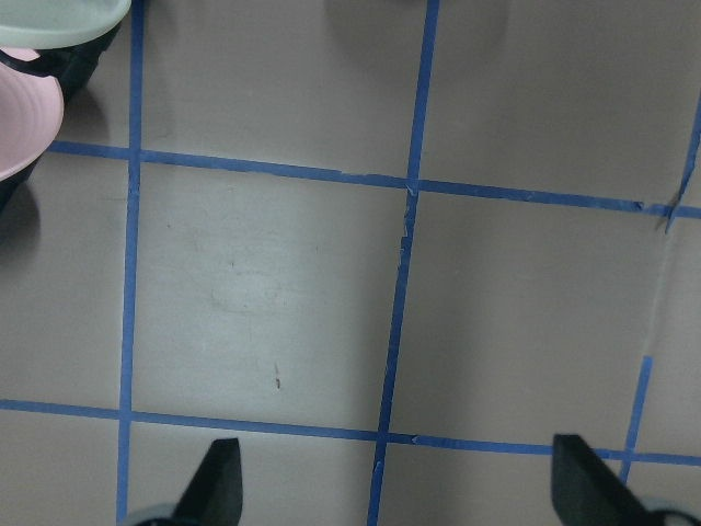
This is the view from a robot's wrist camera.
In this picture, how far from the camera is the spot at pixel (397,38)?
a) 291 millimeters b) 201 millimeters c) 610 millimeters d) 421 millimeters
d
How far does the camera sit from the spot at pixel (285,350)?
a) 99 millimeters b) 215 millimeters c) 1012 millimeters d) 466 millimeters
d
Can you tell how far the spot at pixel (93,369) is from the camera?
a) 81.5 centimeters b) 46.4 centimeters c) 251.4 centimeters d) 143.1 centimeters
b
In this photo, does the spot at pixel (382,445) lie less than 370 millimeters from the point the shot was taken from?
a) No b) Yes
a
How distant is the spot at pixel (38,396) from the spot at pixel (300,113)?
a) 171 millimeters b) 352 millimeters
b
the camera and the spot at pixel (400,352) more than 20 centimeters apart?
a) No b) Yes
b
